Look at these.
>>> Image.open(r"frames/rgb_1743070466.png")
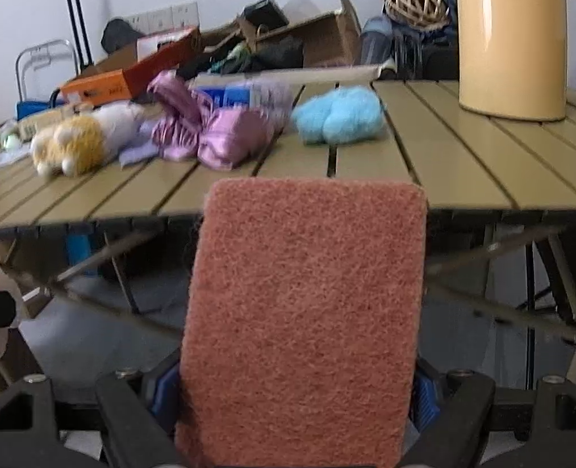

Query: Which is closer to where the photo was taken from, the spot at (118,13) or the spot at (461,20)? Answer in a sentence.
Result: Between the spot at (118,13) and the spot at (461,20), the one that comes first in depth is the spot at (461,20).
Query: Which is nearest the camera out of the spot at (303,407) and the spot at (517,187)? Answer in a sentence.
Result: Of the spot at (303,407) and the spot at (517,187), the one in front from the camera's view is the spot at (303,407).
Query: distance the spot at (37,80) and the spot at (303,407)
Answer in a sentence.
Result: As the crow flies, the spot at (37,80) to the spot at (303,407) is 166.5 centimeters.
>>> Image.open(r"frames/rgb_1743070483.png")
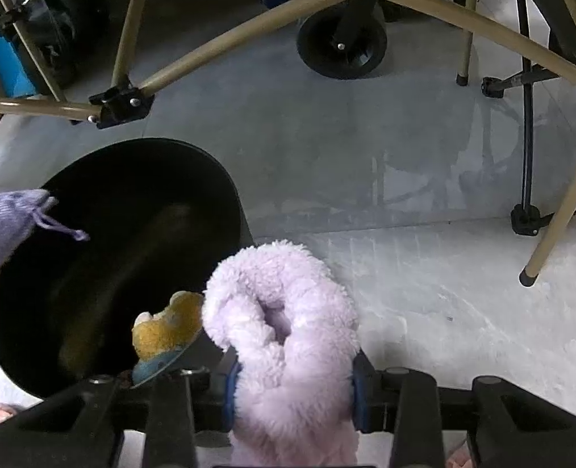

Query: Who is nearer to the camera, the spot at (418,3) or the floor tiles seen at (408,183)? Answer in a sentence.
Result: Looking at the spot at (418,3) and the floor tiles seen at (408,183), what sits nearer the lens is the spot at (418,3).
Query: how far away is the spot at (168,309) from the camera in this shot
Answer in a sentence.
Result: The spot at (168,309) appears at a camera distance of 44.5 centimeters.
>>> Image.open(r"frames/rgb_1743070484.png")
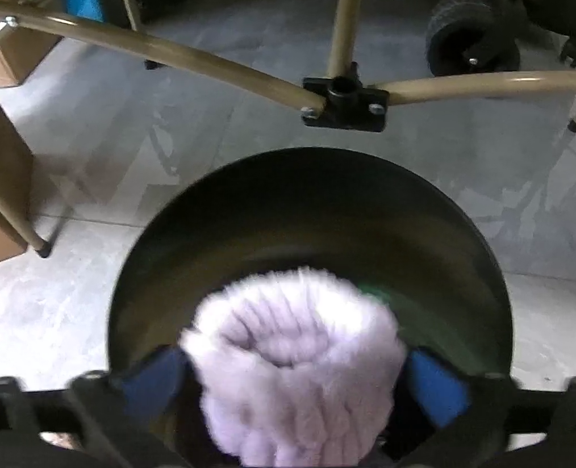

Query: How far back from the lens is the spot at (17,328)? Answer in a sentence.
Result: Along the camera's viewing axis, the spot at (17,328) is 49.3 centimeters out.
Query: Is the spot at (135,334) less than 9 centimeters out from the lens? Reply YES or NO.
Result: NO.
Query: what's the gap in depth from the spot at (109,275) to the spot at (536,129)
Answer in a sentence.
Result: The additional distance from the camera to the spot at (536,129), beyond the spot at (109,275), is 10.9 centimeters.
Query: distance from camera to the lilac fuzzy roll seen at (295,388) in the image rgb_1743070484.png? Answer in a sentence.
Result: Measured from the camera, the lilac fuzzy roll seen at (295,388) in the image rgb_1743070484.png is 10.2 centimeters away.
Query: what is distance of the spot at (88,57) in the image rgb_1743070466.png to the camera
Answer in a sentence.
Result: The depth of the spot at (88,57) in the image rgb_1743070466.png is 107.2 centimeters.
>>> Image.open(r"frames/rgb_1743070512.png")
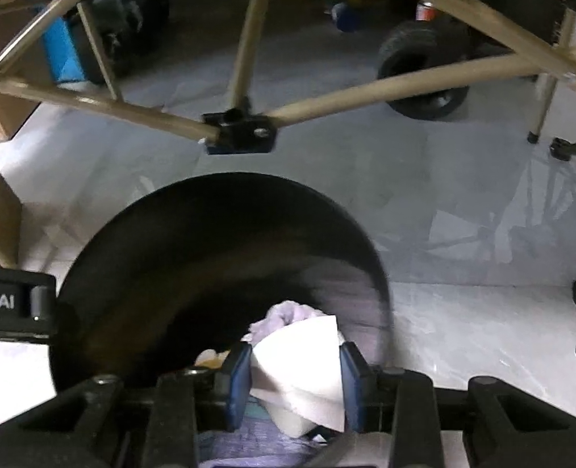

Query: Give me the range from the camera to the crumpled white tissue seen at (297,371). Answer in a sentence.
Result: The depth of the crumpled white tissue seen at (297,371) is 12.9 centimeters.
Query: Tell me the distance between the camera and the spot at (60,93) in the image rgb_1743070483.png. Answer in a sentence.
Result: By my estimate, the spot at (60,93) in the image rgb_1743070483.png is 77.3 centimeters from the camera.
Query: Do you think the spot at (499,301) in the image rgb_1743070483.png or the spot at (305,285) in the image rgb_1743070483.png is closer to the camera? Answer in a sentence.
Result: Of the spot at (305,285) in the image rgb_1743070483.png and the spot at (499,301) in the image rgb_1743070483.png, the one nearer the lens is the spot at (305,285) in the image rgb_1743070483.png.
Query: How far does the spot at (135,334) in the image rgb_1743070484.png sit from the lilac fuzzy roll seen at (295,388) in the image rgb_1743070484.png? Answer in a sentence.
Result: The lilac fuzzy roll seen at (295,388) in the image rgb_1743070484.png and the spot at (135,334) in the image rgb_1743070484.png are 15.0 centimeters apart.
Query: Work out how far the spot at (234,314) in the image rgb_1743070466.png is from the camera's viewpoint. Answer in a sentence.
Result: By my estimate, the spot at (234,314) in the image rgb_1743070466.png is 10.7 centimeters from the camera.
